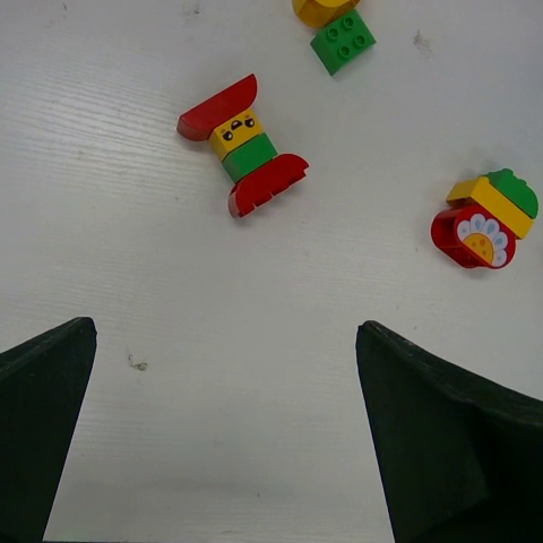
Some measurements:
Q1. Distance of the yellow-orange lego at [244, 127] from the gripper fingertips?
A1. Around 20.6cm.

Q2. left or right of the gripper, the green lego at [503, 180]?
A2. Right.

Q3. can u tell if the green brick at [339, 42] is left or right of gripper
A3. Right.

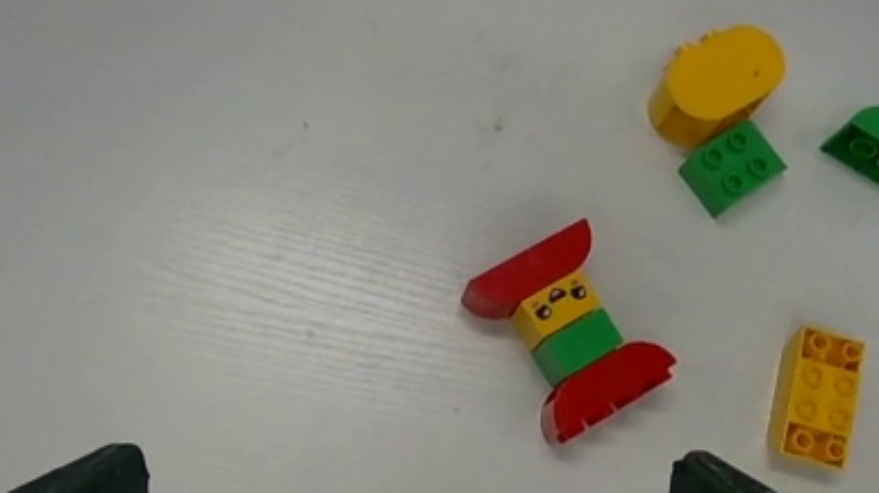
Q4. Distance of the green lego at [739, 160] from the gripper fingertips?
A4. Around 34.1cm.

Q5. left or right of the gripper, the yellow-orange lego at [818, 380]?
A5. Right.

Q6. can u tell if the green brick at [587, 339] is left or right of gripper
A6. Right.

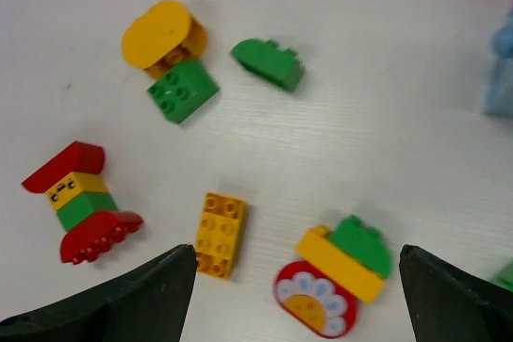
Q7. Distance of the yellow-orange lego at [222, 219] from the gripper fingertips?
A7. Around 14.5cm.

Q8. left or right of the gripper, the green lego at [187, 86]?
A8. Left.

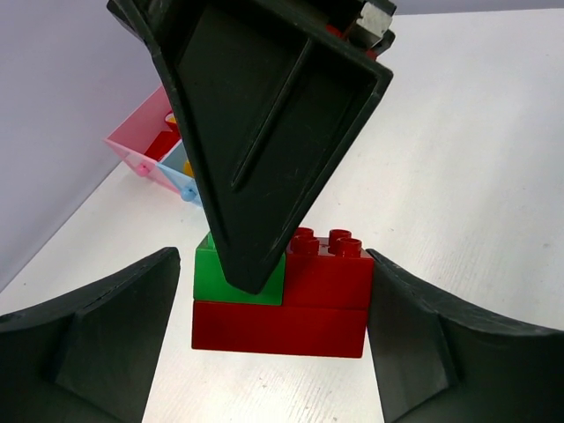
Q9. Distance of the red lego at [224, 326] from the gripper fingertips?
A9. Around 3.7cm.

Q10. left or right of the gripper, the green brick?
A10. Left.

